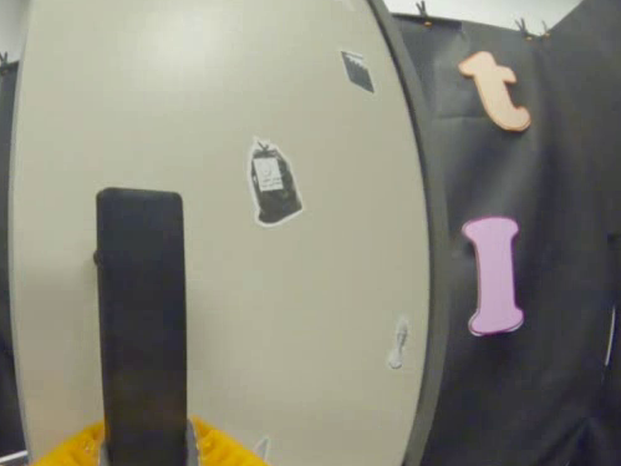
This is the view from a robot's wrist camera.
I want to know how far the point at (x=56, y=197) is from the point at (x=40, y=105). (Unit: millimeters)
43
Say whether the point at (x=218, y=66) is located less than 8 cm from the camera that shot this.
no
